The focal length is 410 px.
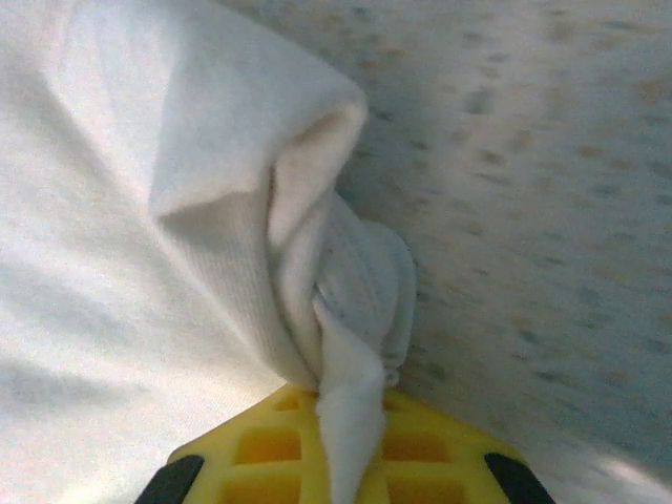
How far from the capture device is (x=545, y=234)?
6.9cm

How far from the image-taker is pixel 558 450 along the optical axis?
0.08 metres

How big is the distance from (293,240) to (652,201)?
0.06 m

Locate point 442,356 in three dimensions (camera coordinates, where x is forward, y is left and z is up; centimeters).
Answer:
(8.5, -2.2, -2.1)

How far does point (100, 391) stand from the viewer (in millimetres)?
126

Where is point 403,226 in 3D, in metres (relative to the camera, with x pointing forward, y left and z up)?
(0.083, -0.013, 0.006)

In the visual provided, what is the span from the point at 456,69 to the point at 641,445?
0.235 ft

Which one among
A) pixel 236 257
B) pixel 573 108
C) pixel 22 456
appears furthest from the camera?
pixel 22 456

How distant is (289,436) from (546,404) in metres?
0.05

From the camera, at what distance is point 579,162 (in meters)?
0.06

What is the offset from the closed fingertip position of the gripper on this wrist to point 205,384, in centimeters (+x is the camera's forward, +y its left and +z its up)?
(1.7, 3.7, 0.0)

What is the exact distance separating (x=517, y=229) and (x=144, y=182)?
8.9 cm

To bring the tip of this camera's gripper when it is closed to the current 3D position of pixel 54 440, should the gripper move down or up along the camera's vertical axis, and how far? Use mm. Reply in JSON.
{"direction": "down", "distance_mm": 27}

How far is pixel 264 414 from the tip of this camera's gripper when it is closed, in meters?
0.02

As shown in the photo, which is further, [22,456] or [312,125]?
[22,456]

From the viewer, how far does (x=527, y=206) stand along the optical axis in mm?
70

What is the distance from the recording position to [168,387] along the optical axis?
4.56 inches

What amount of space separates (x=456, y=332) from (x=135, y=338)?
0.285 feet

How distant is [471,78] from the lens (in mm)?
69

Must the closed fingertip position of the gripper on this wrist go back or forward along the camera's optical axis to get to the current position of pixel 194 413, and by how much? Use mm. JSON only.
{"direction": "forward", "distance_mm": 22}

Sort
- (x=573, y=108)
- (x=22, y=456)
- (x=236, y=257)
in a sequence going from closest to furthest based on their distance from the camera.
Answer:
(x=573, y=108)
(x=236, y=257)
(x=22, y=456)

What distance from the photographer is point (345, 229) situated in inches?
3.24

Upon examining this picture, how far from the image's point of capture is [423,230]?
0.265 ft

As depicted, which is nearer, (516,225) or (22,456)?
(516,225)

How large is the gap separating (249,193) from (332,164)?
0.02 metres

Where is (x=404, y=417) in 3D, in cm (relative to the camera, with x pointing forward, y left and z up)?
(7.5, -1.2, -2.9)

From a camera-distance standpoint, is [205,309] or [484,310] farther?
[205,309]
